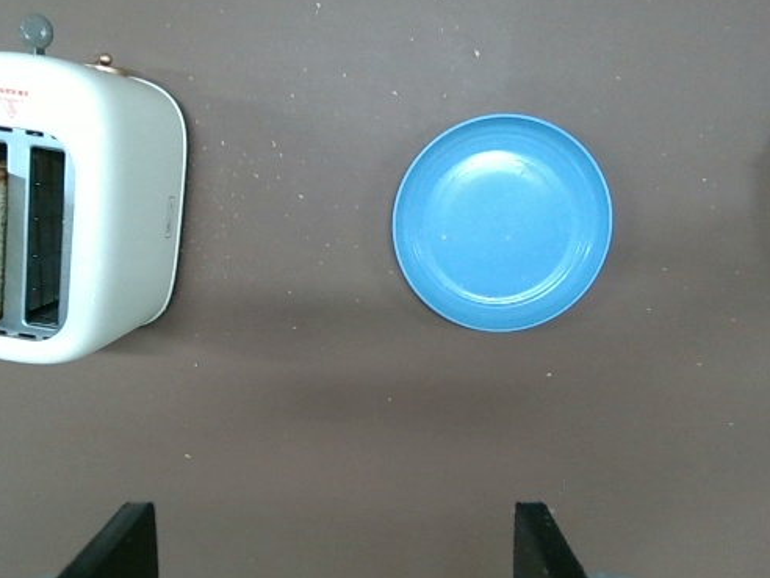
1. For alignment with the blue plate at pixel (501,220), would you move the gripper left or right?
Right.
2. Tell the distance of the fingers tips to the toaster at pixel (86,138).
35.2 centimetres.
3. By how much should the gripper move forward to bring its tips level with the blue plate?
41.1 centimetres.
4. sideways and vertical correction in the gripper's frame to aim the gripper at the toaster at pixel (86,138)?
Left 18.9 centimetres and up 14.1 centimetres.
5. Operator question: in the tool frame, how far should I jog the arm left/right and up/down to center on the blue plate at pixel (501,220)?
Right 12.7 centimetres and up 8.8 centimetres.
